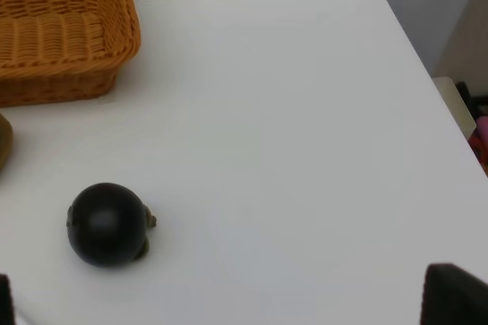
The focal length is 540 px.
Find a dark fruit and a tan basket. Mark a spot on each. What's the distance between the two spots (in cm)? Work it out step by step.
Dark fruit: at (108, 222), depth ≈ 38.6 cm
Tan basket: at (35, 29), depth ≈ 60.4 cm
Gap in the image plane ≈ 22.3 cm
Depth gap = 60.4 - 38.6 = 21.8 cm
Straight-line distance = √(gap in the image plane² + depth gap²) = √(22.3² + 21.8²) = 31.2 cm
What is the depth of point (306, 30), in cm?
63.3
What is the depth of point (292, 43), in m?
0.616
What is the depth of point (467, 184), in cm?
48.2
